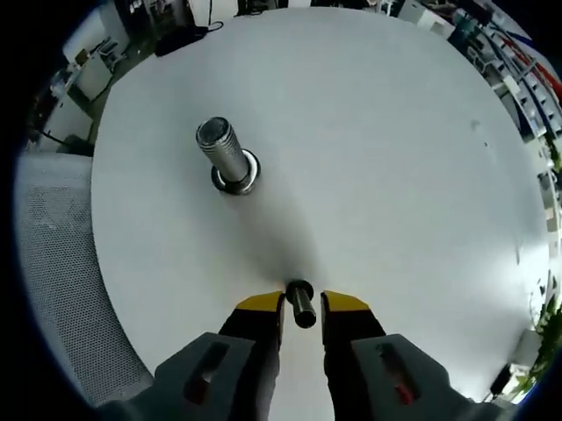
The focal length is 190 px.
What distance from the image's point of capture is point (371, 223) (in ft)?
0.45

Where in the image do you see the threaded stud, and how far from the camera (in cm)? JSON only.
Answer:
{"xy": [225, 156], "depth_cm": 8.9}

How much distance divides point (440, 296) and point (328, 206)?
0.15 metres

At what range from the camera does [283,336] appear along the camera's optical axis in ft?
0.38

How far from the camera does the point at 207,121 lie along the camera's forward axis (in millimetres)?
76

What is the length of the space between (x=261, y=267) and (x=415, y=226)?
5.22 inches

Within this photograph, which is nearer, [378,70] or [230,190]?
[230,190]

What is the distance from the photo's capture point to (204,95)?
6.11 inches

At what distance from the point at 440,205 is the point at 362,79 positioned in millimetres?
168

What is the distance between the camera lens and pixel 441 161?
15.6 centimetres

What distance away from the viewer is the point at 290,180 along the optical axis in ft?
0.46

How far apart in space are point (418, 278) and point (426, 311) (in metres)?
0.04

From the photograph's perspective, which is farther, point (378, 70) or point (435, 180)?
point (378, 70)

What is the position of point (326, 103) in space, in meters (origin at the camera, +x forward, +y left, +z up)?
(0.158, -0.030, 0.105)

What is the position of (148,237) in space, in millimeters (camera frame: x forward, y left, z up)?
(124, 128, -23)

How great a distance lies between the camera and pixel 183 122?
0.483 ft

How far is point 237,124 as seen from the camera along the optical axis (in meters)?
0.15

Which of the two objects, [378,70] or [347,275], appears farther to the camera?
[378,70]
